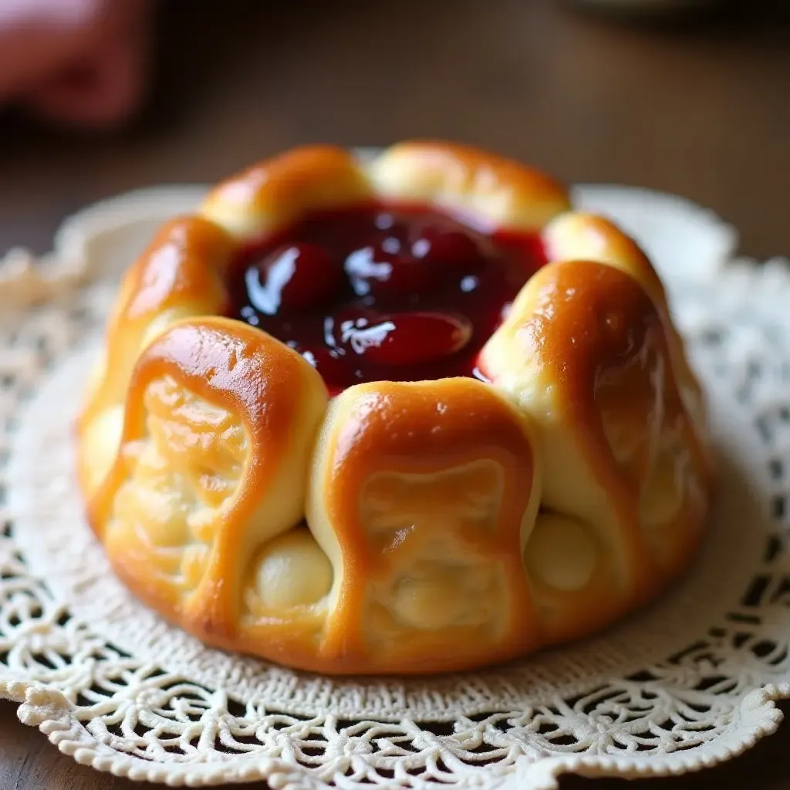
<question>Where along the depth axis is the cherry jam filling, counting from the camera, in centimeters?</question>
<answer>about 31.6 centimeters</answer>
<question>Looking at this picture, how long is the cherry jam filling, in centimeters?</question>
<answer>about 5.6 centimeters</answer>
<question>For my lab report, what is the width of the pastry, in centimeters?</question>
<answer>about 10.3 centimeters</answer>
